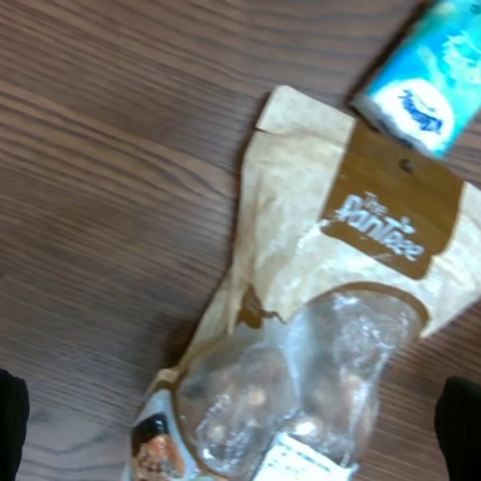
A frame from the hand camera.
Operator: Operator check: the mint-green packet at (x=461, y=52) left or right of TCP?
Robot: Right.
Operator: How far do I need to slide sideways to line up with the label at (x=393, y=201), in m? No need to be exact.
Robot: Right: 0.08 m.
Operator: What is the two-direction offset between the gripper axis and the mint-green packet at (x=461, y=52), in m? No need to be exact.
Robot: Right: 0.11 m and up: 0.06 m.
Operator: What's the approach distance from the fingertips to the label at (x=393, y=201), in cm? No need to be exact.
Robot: ~12 cm.
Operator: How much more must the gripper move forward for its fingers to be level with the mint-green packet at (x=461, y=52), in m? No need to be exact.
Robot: ~0.16 m.
